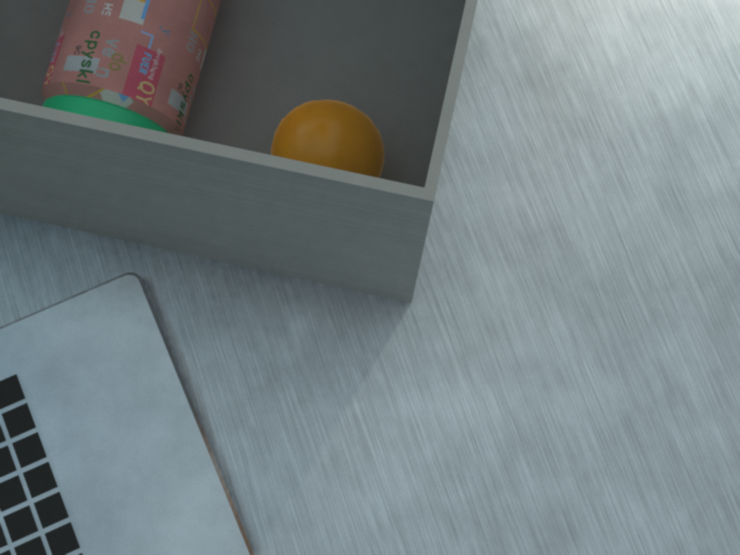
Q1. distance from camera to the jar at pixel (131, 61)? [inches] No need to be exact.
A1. Maybe 20 inches.

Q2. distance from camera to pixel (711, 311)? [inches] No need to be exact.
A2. Maybe 22 inches.

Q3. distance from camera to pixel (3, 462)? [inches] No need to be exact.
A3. Maybe 21 inches.

